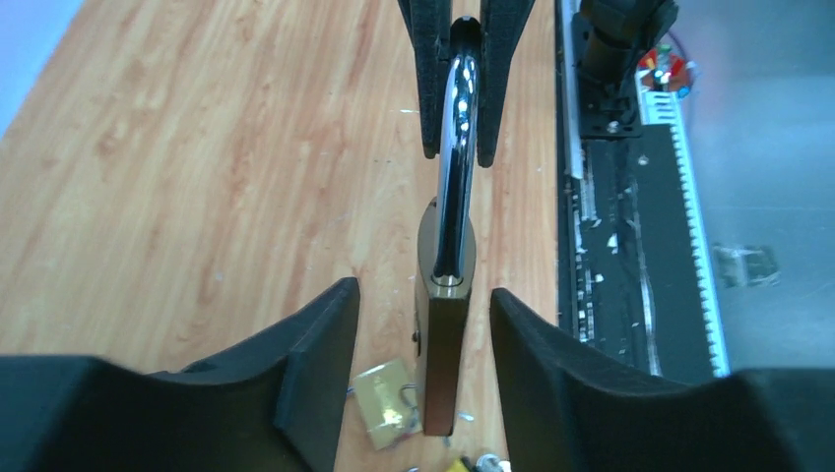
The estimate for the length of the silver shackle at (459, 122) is 0.05 metres.
